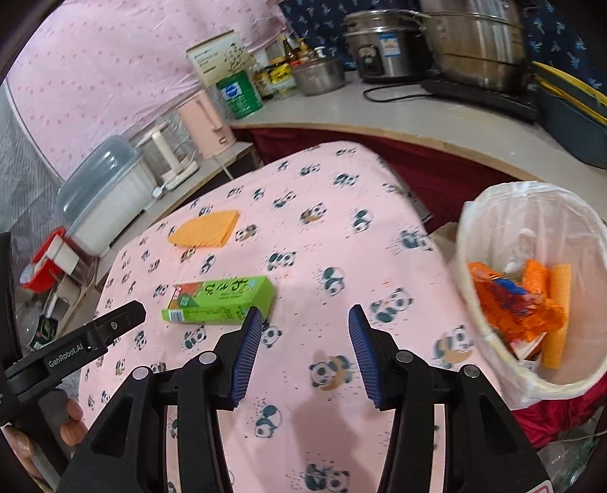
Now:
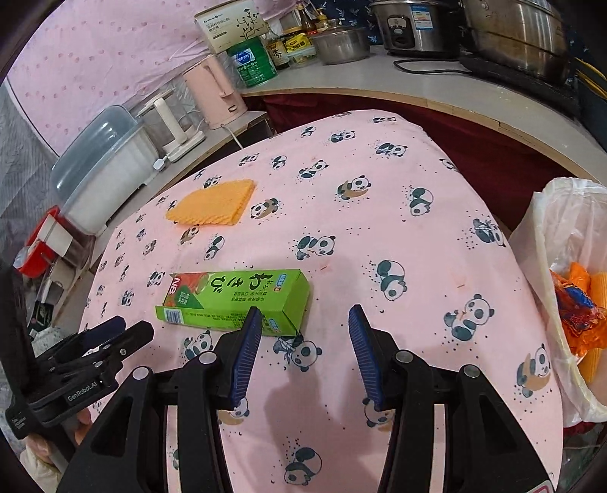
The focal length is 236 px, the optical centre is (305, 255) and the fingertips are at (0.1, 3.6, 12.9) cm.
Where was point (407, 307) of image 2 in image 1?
[343, 300]
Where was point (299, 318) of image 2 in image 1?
[265, 310]
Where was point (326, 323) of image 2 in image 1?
[285, 313]
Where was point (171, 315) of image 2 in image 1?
[174, 315]
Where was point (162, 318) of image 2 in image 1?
[167, 319]
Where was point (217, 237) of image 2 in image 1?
[209, 256]
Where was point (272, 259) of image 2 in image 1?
[250, 270]
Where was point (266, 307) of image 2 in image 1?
[241, 301]
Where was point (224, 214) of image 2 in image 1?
[215, 238]
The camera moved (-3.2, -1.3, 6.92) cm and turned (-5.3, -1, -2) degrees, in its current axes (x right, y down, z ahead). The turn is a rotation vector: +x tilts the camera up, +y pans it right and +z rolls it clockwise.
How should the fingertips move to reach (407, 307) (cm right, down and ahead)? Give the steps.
In image 1: (343, 300)
Lens distortion: too large to triangulate
Depth ≈ 14.7 cm
Right of the camera ≈ 7.0 cm
Down from the camera ≈ 3.6 cm
Offset = (right, down, depth) - fingertips = (7.0, 3.6, 14.7) - (0.1, 3.6, 12.9) = (6.9, 0.0, 1.8) cm
Is that point where the fingertips would close? no
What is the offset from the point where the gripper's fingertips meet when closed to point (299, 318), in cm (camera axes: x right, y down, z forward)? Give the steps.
In image 1: (265, 310)
Lens distortion: small
Without the rotation = (265, 310) rotated by (5.3, 1, 2) degrees = (268, 286)
Parallax in y = 286 - 318 = -32 px
Pixels from centre = 286 - 255 = 31 px
Depth = (focal length × move down - pixels from centre × move ahead) / parallax = (236 × (-1.3) - 31 × 6.92) / (-32) = (-306.8 - 214.52) / (-32) = -521.32 / (-32) = 16.3 cm
Right of the camera = (x - centre x) × depth / focal length = (299 - 305) × 16.3 / 236 = -0.4 cm
Down from the camera = (y - centre y) × depth / focal length = (318 - 255) × 16.3 / 236 = 4.4 cm
Offset = (right, down, depth) - fingertips = (-0.4, 4.4, 16.3) - (0.1, 3.6, 12.9) = (-0.5, 0.8, 3.4) cm
Is that point where the fingertips would close? no
